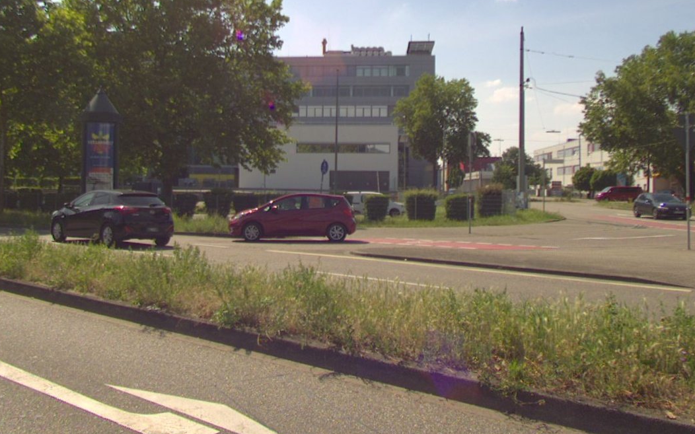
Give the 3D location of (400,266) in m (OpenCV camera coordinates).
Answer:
(1.07, 0.98, 13.80)

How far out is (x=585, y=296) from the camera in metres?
9.91

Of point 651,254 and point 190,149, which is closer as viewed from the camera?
point 651,254

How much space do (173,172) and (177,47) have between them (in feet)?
21.0

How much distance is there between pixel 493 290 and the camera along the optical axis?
1022 centimetres

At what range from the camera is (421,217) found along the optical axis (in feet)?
109

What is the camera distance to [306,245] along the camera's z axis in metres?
20.0

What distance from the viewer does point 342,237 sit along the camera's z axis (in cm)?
2029

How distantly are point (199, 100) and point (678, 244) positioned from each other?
954 inches

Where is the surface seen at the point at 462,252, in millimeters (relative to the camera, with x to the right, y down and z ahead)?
(2970, 885, 17563)

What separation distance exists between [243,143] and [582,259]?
22367 mm

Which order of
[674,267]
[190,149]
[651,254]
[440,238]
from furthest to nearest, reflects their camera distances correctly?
[190,149] → [440,238] → [651,254] → [674,267]

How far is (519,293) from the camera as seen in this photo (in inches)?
391

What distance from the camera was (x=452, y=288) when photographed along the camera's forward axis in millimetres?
10561

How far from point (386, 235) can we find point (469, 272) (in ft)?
38.3

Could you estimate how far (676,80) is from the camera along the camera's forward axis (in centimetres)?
7857

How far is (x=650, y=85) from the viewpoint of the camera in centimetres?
7987

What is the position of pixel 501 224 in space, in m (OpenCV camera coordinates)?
(6.74, 0.28, 29.89)

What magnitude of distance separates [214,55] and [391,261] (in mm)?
21274

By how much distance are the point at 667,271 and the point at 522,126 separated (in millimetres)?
24711

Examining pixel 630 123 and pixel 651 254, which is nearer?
pixel 651 254

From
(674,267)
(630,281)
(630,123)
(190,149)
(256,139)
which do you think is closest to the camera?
(630,281)

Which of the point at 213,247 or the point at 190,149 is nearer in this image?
the point at 213,247
